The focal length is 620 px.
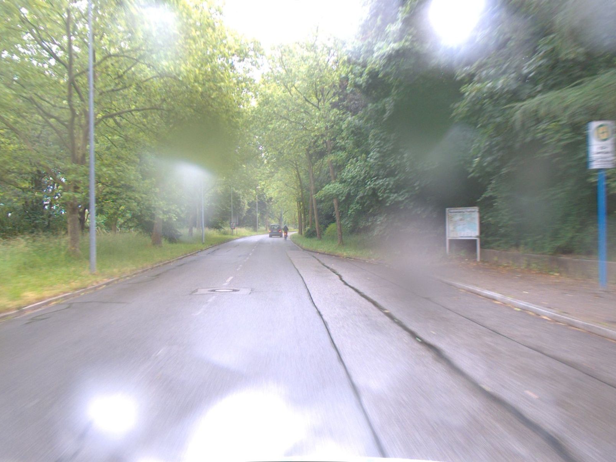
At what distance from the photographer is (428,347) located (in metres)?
8.33

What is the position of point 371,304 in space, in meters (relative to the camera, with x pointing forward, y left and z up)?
(12.84, -1.31, -1.44)

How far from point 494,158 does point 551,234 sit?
2487 mm

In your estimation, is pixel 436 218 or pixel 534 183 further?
pixel 436 218

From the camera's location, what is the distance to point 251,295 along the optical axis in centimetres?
1429

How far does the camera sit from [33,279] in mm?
15828

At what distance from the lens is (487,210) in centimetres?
2239

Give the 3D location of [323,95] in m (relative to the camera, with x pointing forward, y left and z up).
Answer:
(38.29, -0.96, 7.97)

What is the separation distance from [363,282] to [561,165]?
600cm

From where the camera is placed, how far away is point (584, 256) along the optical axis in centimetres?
1556

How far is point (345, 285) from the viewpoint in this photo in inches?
677

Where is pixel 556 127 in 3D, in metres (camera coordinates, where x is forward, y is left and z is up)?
(14.77, -5.86, 2.33)

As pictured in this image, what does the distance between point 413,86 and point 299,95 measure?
16764 millimetres

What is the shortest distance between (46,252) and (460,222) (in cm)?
1500

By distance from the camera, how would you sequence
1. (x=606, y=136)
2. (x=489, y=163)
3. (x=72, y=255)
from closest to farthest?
1. (x=606, y=136)
2. (x=489, y=163)
3. (x=72, y=255)

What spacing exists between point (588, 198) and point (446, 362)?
10188mm

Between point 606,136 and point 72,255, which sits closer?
point 606,136

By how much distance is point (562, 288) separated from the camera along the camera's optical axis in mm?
13498

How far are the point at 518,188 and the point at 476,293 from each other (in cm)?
434

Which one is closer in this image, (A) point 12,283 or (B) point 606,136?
(B) point 606,136

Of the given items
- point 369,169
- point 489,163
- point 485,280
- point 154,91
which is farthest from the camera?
point 154,91

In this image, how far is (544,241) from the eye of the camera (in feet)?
58.5

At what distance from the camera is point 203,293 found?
1447cm
